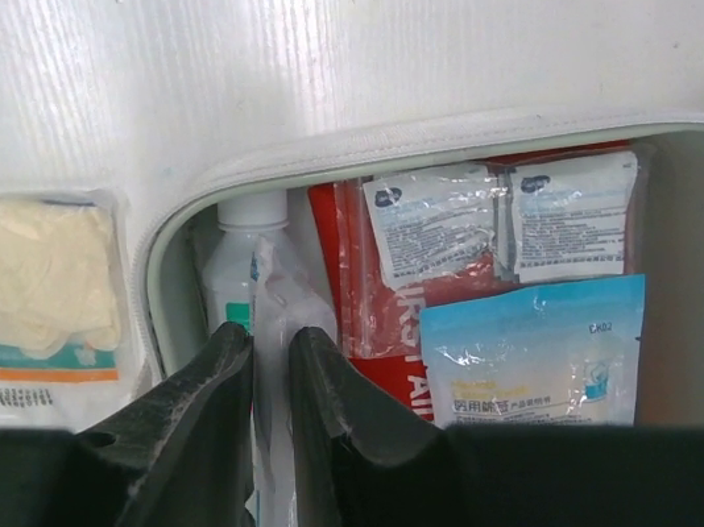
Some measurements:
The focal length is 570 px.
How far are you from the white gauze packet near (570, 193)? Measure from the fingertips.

Roughly 146 millimeters.

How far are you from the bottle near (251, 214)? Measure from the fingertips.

Roughly 86 millimeters.

